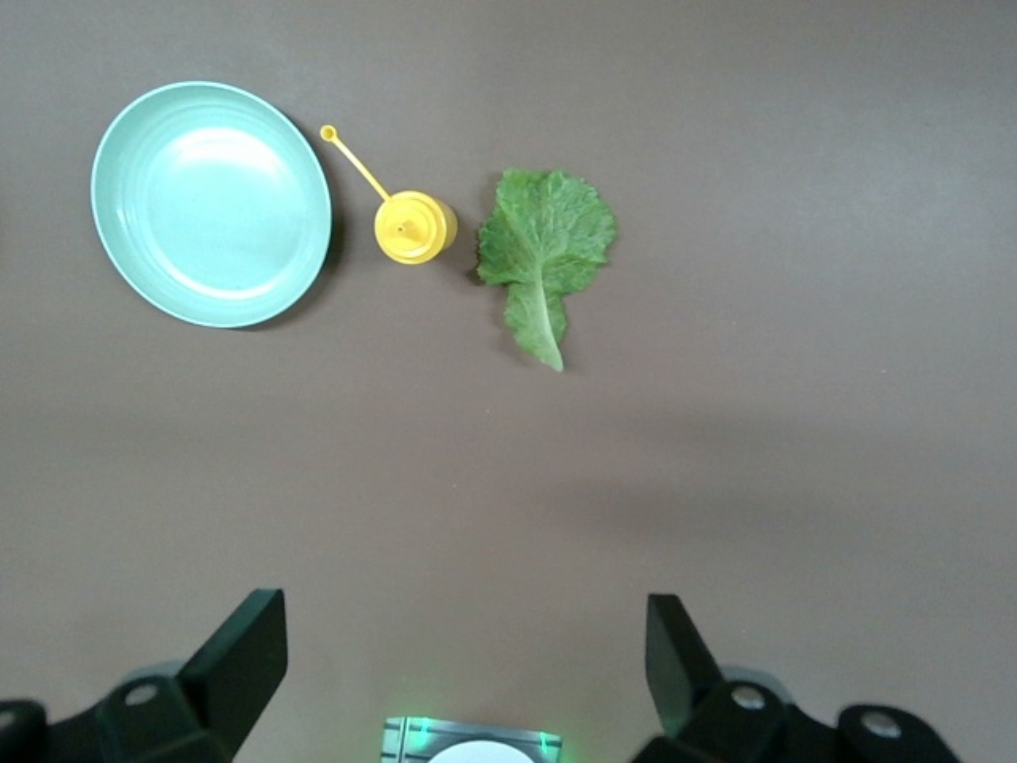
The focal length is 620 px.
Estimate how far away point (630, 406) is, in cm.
58.8
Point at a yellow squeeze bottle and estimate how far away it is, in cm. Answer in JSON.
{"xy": [413, 228], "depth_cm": 39.6}
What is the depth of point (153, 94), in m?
0.487
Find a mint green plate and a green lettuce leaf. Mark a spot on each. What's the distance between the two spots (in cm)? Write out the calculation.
Mint green plate: pixel (212, 202), depth ≈ 53.0 cm
Green lettuce leaf: pixel (545, 255), depth ≈ 52.9 cm
Difference in the image plane ≈ 29.3 cm
Depth difference = 53.0 - 52.9 = 0.1 cm
Total distance = sqrt(difference in the image plane^2 + depth difference^2) = sqrt(29.3^2 + 0.1^2) = 29.3 cm
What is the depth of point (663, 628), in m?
0.131
